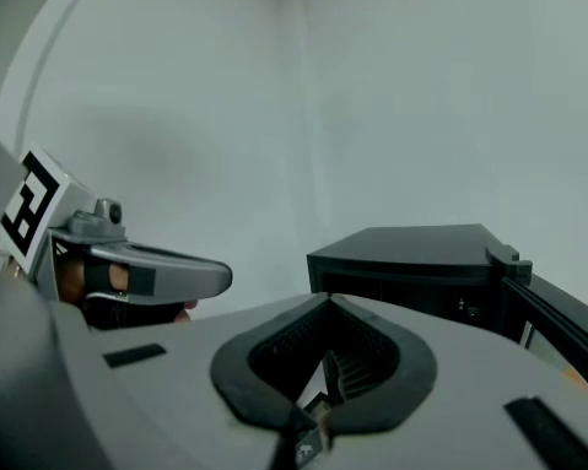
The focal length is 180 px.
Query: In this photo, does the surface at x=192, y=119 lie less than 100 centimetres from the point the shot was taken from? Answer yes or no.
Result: Yes.
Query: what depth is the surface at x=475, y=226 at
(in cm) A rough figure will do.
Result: 36 centimetres.
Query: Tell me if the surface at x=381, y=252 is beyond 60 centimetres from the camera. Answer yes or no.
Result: No.
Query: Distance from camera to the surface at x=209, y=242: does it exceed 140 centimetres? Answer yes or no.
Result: No.
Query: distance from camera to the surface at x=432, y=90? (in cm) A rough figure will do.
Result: 36 centimetres.
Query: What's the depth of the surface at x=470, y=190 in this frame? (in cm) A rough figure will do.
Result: 37 centimetres.
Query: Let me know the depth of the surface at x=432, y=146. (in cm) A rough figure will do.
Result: 42 centimetres.
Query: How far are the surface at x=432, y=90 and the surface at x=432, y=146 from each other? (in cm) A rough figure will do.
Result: 19 centimetres.
